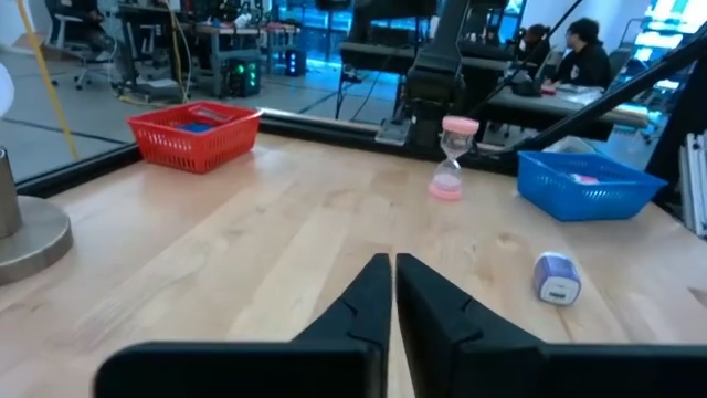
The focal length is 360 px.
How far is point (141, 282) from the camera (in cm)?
26.5
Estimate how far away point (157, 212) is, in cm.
35.6
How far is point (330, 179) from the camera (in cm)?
48.2
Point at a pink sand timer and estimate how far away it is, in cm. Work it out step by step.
Location: (460, 127)
Endpoints: (442, 199), (462, 117)
Apparent span = sqrt((462 - 442)**2 + (199 - 117)**2) = 84 px
True span ~ 10.4 cm
Depth = focal length * true span / apparent span = 360 * 10.4 / 84 = 44.6 cm
